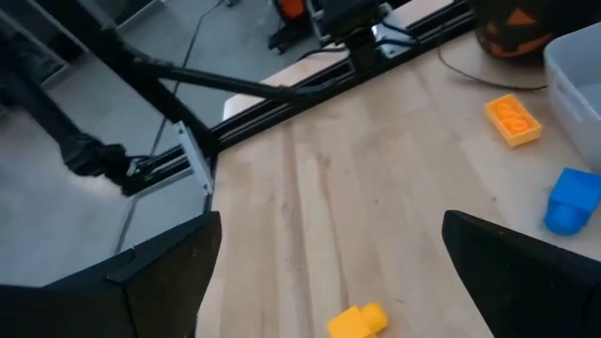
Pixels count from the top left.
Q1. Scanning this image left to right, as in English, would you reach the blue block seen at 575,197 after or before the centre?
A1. After.

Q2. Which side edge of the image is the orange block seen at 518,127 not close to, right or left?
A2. Left.

